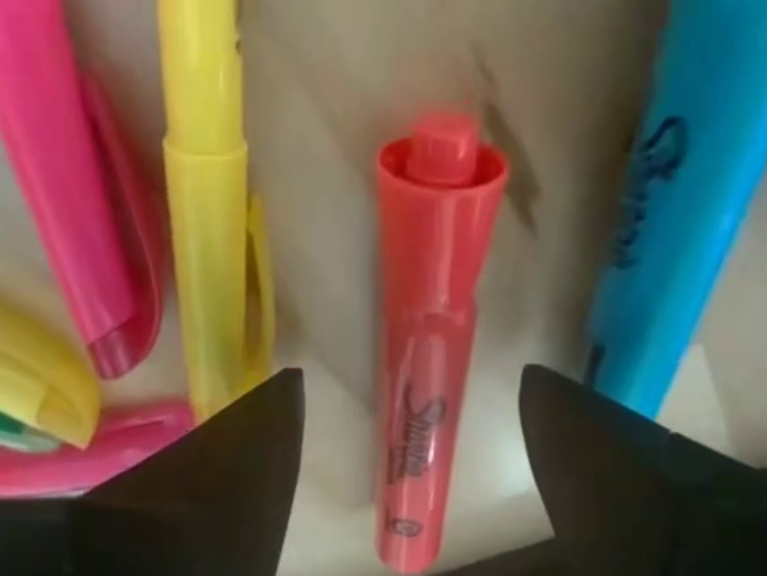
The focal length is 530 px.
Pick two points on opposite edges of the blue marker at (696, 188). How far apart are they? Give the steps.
Physical size ≈ 1.7 cm
Endpoints: (632, 160), (744, 209)
Size in the image = sqrt((744 - 632)^2 + (209 - 160)^2) = 122 px
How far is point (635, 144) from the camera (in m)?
0.080
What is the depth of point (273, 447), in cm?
7.8
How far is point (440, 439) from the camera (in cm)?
10.6
